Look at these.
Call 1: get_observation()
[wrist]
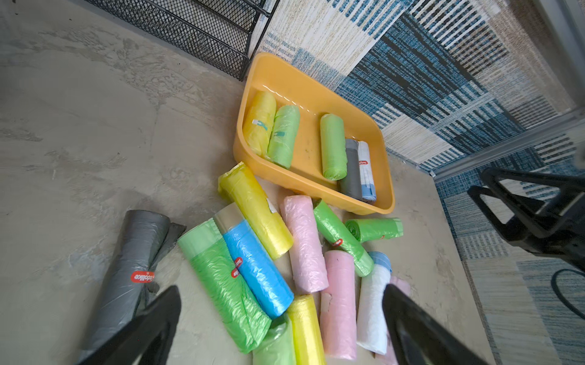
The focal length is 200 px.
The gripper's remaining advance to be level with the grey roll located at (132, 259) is 83 millimetres.
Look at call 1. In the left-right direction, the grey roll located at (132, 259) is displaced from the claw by 147 millimetres left.
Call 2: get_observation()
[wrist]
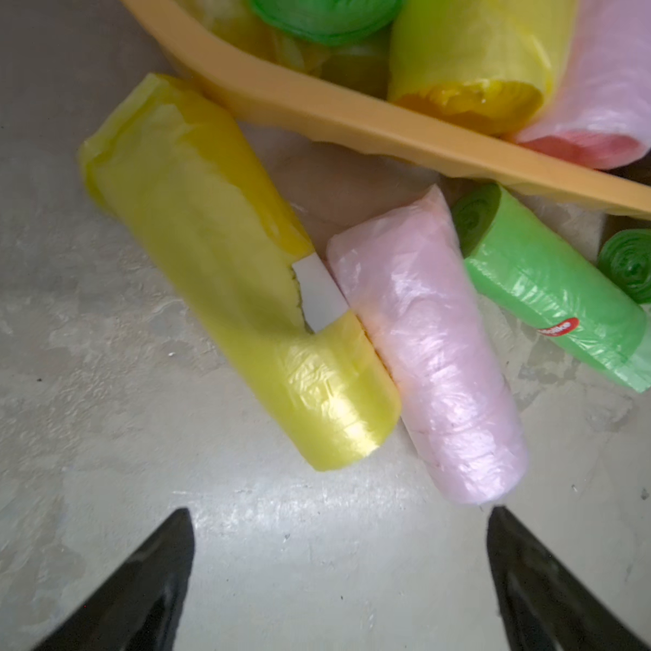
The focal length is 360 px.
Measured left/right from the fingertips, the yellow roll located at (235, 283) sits 34 millimetres left.
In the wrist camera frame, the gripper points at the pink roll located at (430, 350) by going up.
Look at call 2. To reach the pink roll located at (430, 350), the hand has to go right.
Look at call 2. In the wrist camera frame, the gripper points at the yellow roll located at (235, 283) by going up.
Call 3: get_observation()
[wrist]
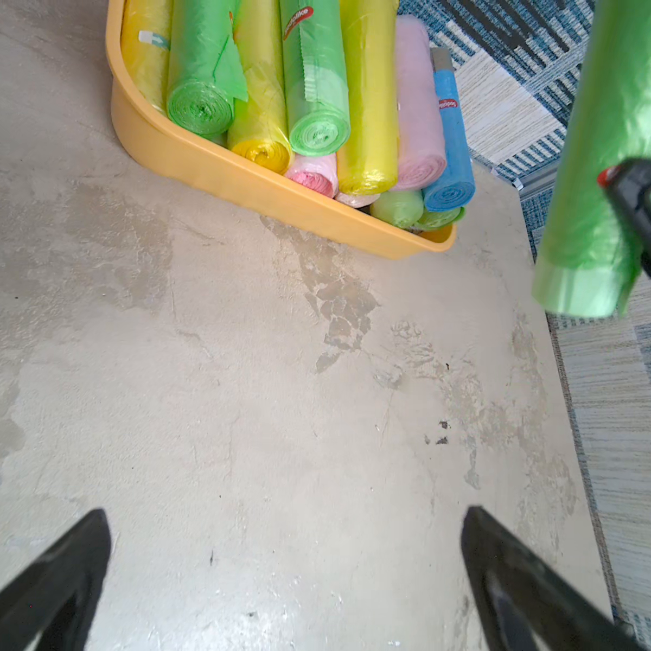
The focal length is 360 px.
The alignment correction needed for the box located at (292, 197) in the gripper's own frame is 3 millimetres right and 39 millimetres up.
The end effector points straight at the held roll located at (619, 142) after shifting 151 millimetres right and 80 millimetres up.
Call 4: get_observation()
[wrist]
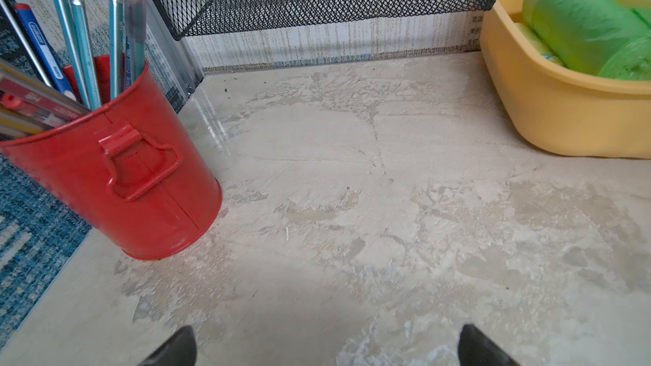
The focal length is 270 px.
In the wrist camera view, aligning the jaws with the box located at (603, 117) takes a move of 180 millimetres right and 46 millimetres up.
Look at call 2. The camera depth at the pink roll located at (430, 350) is 143 millimetres.
